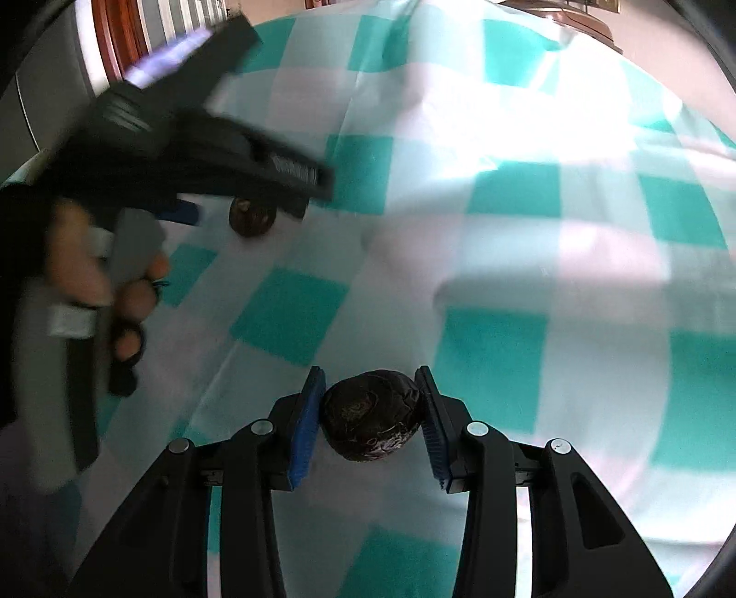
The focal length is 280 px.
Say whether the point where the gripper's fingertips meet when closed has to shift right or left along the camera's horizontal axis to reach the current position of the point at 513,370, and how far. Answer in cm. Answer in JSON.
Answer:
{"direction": "right", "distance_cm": 6.2}

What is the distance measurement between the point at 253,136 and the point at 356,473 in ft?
0.490

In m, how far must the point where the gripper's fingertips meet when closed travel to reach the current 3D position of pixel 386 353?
0.018

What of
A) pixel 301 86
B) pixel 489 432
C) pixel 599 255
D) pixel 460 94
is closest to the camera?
pixel 489 432

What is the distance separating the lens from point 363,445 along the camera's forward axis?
0.303ft

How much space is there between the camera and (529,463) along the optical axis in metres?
0.066

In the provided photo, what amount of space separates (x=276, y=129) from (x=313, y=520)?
254 millimetres

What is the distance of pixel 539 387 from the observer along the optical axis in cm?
10.0

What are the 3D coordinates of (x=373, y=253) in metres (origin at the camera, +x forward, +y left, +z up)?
(0.176, -0.003, 0.033)

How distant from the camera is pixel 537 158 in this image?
0.469ft

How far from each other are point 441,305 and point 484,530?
0.390ft

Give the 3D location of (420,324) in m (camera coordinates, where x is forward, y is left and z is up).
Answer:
(0.148, -0.027, -0.009)

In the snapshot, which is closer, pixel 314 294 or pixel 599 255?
pixel 599 255

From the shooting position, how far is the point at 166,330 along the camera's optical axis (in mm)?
157

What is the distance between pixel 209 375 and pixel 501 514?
15.1 centimetres

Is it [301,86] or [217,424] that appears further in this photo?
[301,86]

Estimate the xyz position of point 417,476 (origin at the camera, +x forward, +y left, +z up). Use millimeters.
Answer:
(105, -21, -73)

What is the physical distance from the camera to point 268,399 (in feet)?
0.424

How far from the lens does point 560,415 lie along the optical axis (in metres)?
0.090

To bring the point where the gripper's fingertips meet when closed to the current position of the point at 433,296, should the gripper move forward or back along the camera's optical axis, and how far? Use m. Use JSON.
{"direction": "forward", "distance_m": 0.025}

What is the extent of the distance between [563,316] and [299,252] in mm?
159

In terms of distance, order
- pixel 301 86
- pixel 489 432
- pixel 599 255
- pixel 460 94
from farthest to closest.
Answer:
pixel 301 86
pixel 460 94
pixel 599 255
pixel 489 432

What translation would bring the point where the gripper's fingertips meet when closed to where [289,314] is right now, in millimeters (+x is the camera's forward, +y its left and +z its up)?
(29, 47, 32)

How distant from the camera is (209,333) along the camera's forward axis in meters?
0.154

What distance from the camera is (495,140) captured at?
0.489ft

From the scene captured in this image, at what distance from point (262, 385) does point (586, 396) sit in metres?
0.148

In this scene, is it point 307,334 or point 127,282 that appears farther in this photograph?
point 307,334
